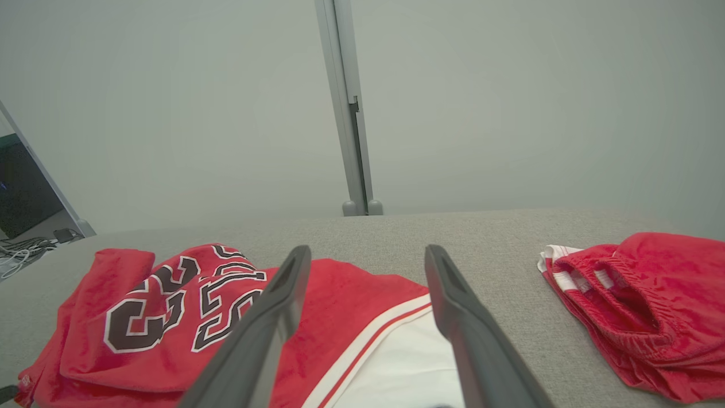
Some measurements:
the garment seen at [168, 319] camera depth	0.230 metres.
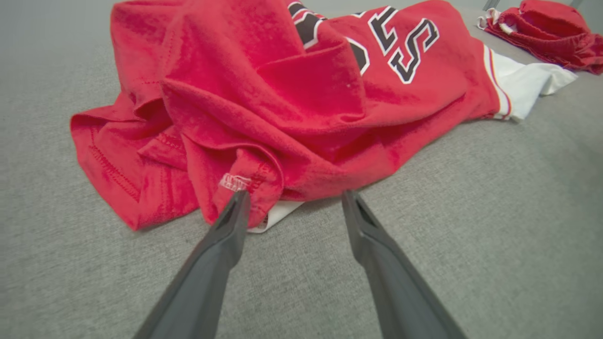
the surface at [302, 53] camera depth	0.129 metres.
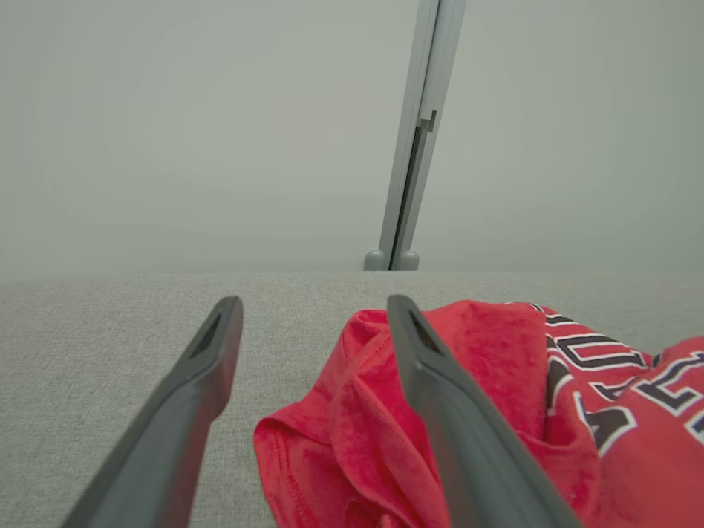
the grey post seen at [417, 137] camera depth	0.676 metres.
